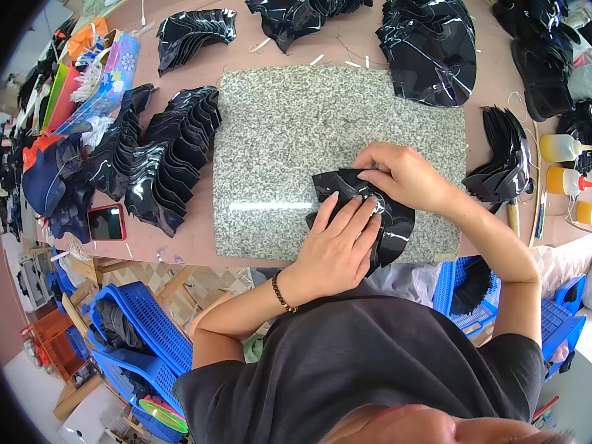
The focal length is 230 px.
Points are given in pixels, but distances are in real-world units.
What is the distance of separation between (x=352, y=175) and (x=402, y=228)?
10.5 cm

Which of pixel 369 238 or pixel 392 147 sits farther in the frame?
pixel 369 238

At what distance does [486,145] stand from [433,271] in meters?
0.27

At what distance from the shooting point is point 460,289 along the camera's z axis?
0.71 metres

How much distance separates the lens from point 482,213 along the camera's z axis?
21.4cm

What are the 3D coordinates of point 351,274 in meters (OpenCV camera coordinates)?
(0.072, 0.069, 0.286)

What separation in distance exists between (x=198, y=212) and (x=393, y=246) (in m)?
0.32

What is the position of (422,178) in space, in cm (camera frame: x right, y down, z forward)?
(14.2, -4.9, 22.5)

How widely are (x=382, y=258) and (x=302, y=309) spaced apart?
138mm

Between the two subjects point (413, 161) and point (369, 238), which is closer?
point (413, 161)

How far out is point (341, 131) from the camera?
29.7 centimetres

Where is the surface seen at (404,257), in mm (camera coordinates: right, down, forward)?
(165, 54, 316)

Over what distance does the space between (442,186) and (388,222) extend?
3.88 inches

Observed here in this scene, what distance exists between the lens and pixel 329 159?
1.007 ft

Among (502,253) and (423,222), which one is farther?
(423,222)

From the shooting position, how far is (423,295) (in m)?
0.36

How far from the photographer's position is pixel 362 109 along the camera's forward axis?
0.944ft

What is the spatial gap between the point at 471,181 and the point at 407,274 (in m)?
0.20

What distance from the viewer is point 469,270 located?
0.70 meters

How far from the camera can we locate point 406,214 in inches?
11.84

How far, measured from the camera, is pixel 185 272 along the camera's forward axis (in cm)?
92.3
